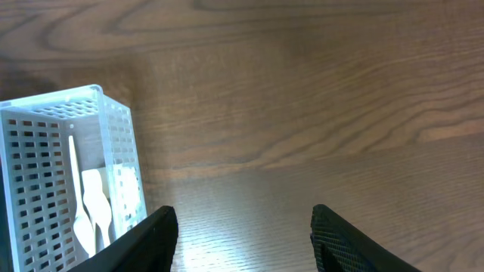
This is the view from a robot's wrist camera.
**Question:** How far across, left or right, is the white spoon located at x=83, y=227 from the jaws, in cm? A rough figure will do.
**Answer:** left 22

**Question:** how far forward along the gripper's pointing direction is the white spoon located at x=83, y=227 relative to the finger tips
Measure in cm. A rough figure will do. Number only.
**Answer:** 18

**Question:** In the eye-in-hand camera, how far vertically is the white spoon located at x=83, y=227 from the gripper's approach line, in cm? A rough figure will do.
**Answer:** down 19

